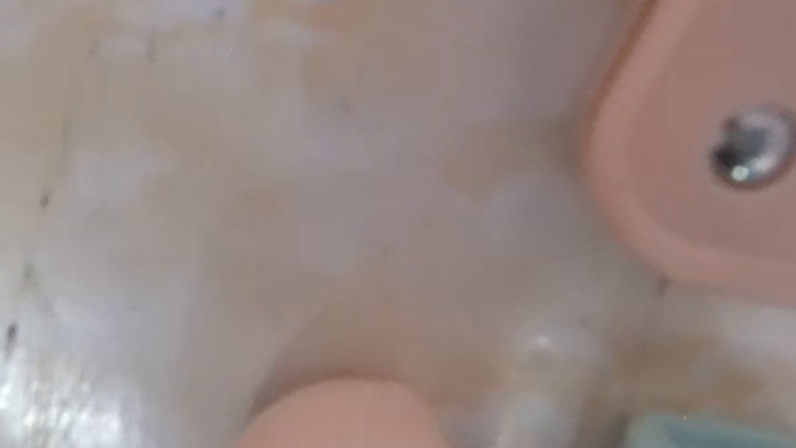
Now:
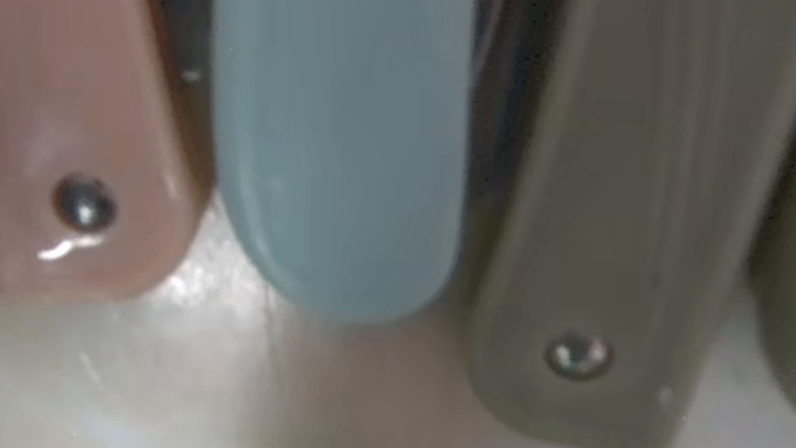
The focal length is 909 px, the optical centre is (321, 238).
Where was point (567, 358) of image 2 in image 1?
moved
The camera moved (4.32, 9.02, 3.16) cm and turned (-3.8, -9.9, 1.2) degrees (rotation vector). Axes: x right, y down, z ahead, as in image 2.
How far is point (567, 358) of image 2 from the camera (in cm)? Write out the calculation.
In image 1: it moved, so can't triangulate
Depth by eye ≈ 8.4 cm
